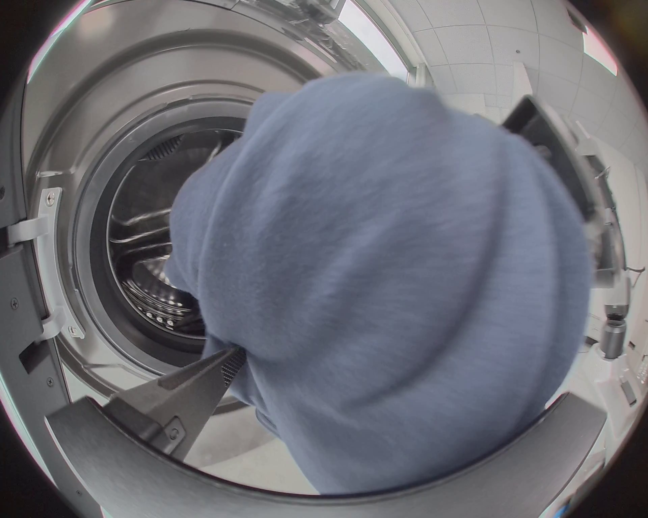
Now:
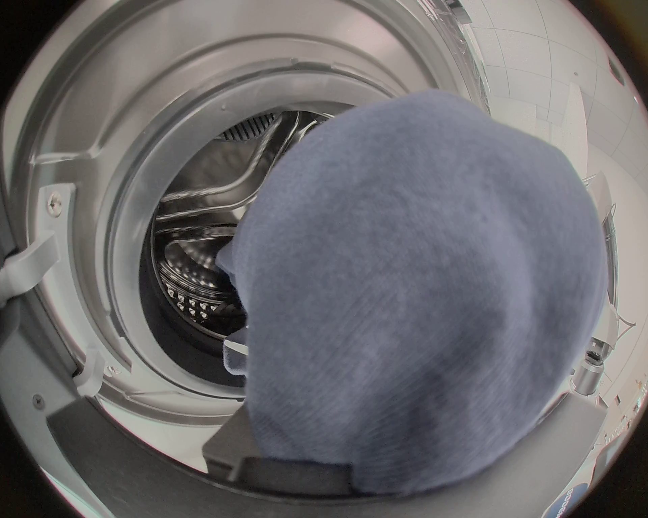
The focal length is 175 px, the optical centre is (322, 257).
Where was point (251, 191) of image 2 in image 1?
hidden
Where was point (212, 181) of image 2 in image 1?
[166, 202]
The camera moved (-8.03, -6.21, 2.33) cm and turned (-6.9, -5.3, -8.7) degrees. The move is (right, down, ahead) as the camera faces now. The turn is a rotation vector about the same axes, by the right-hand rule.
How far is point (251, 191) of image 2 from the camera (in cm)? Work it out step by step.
Match in image 1: hidden, so can't triangulate
Estimated depth ≈ 31.2 cm
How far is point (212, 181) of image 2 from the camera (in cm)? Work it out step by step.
Match in image 1: (166, 202)
Lens distortion: too large to triangulate
Estimated depth ≈ 27.4 cm
